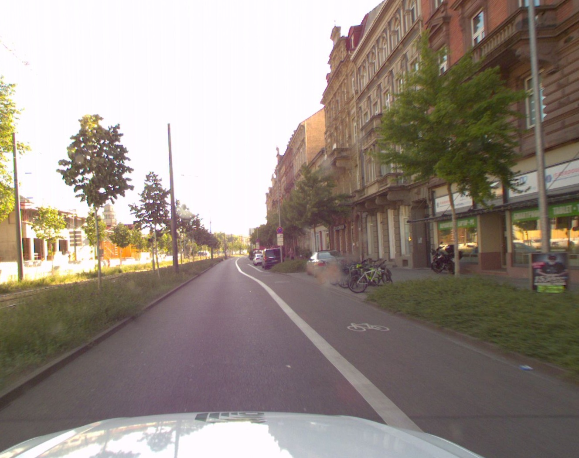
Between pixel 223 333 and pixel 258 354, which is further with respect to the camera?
pixel 223 333

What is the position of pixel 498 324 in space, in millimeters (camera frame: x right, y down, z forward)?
(3092, 1449, 6927)

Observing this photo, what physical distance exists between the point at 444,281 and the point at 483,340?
4346 millimetres

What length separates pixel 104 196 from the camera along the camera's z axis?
11.5 metres

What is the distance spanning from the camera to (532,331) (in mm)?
6543

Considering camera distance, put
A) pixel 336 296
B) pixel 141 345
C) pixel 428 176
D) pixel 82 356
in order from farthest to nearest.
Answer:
pixel 336 296 → pixel 428 176 → pixel 141 345 → pixel 82 356

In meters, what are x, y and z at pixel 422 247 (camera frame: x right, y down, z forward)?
(7.44, 1.14, 26.05)

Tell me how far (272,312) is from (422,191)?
15912 millimetres

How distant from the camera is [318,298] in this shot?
46.7ft

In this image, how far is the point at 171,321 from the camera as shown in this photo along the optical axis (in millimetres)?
9600

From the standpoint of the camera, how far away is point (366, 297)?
13.1m

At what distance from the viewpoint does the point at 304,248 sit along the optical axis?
217ft

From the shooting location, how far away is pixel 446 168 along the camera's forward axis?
11.9 metres

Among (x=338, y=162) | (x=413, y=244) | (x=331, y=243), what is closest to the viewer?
(x=413, y=244)

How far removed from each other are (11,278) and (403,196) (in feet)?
80.6

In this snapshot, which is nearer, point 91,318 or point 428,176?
point 91,318

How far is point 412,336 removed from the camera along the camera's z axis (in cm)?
790

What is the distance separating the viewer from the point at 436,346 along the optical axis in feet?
23.7

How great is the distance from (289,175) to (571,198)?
64633 millimetres

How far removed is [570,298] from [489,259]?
1166 cm

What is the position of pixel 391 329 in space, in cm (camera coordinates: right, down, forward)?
(191, 196, 860)

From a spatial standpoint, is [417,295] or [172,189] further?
[172,189]

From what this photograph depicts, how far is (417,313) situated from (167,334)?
17.5 ft
